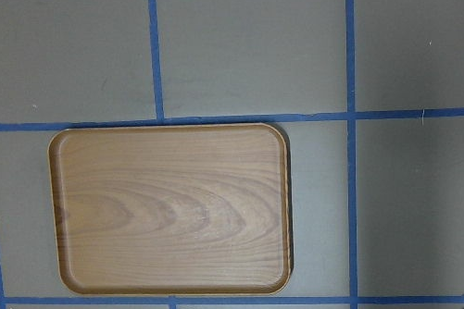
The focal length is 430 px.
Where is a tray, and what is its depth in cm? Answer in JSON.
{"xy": [168, 210], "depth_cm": 55.7}
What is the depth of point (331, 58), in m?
0.52
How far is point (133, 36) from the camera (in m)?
0.54
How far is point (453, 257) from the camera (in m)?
0.54
